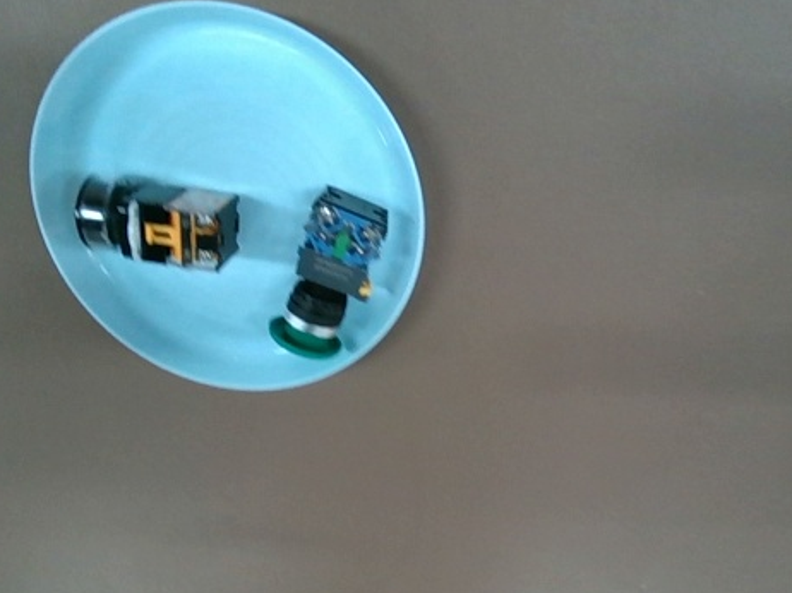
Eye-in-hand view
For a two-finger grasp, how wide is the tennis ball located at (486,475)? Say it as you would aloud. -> Not found
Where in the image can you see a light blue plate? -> (210,113)
